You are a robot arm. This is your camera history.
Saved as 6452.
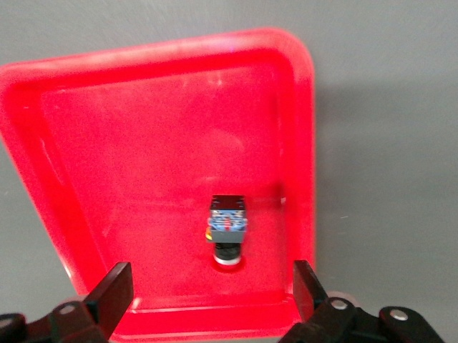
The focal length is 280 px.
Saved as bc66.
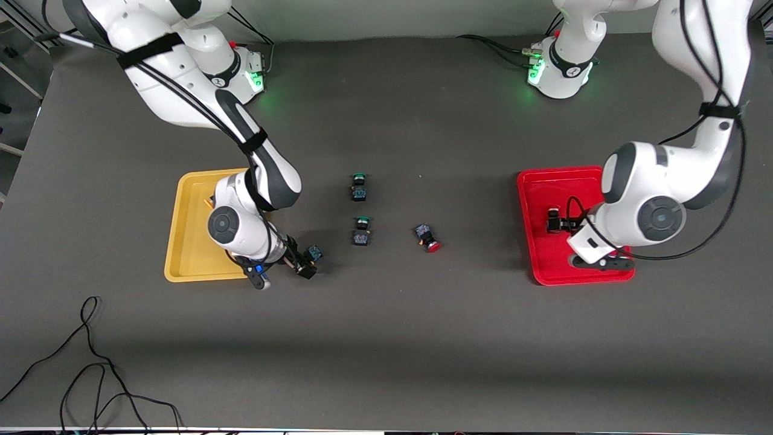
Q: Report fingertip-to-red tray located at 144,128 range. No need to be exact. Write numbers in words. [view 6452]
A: one hundred fifty-nine millimetres
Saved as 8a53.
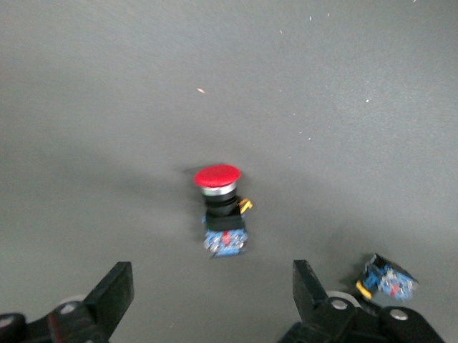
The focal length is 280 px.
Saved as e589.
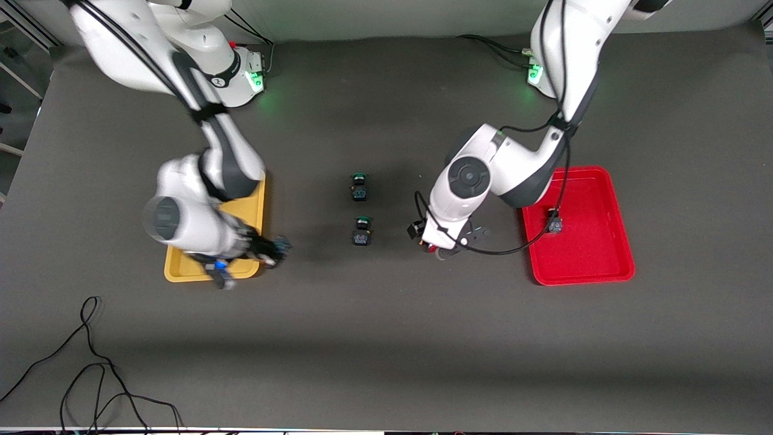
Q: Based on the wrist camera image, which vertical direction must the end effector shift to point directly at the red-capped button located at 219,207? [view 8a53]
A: up
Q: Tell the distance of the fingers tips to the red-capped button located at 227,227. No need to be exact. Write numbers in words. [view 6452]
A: one hundred five millimetres
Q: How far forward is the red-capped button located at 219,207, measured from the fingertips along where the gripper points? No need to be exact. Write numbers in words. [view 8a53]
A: sixty-eight millimetres
